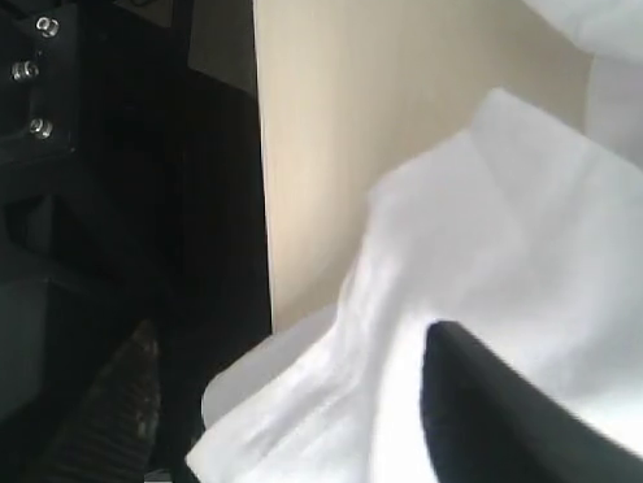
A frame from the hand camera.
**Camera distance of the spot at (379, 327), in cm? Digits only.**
22.6

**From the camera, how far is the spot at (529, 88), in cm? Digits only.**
24.0

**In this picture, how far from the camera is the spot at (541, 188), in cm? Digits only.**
21.6

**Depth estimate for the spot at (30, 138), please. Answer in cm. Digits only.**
26.7

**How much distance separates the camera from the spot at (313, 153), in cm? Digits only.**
25.8

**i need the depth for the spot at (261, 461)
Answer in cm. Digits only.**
22.7

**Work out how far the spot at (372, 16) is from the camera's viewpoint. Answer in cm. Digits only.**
26.7

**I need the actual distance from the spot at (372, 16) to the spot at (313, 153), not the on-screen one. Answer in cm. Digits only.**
6.5

